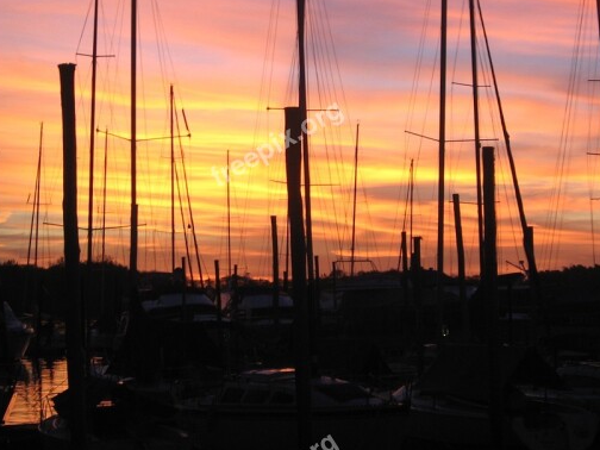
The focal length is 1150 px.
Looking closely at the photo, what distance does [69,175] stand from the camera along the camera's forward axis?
74.9ft

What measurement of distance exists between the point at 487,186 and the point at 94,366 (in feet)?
61.9

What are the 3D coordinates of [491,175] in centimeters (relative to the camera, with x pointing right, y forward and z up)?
(469, 2812, 121)

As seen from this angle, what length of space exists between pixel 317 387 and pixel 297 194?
5.20 meters

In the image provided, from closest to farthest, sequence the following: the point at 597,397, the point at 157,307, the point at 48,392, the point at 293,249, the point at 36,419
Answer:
the point at 293,249 → the point at 597,397 → the point at 36,419 → the point at 48,392 → the point at 157,307

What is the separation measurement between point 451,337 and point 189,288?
30826mm

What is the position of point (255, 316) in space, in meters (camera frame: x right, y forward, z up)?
(-2.76, 71.10, -5.61)

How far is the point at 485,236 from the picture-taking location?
92.8 feet

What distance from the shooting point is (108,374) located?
34.3m

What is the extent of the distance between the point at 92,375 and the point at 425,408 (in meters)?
10.2

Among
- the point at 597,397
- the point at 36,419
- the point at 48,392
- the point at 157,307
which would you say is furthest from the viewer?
the point at 157,307

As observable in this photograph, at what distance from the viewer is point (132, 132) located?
40505mm

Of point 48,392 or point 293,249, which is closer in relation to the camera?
point 293,249

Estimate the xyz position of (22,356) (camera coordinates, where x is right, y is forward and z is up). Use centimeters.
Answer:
(-1228, 5103, -580)

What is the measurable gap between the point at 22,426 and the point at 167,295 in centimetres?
3185

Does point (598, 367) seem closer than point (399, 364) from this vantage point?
Yes

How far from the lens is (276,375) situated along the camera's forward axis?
2975 cm

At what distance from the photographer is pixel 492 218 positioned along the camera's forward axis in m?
27.5

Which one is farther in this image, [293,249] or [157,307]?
[157,307]

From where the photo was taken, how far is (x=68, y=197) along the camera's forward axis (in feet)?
74.0

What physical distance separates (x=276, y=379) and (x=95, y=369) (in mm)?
12256

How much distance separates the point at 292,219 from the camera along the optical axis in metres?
26.0

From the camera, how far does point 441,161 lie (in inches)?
1600
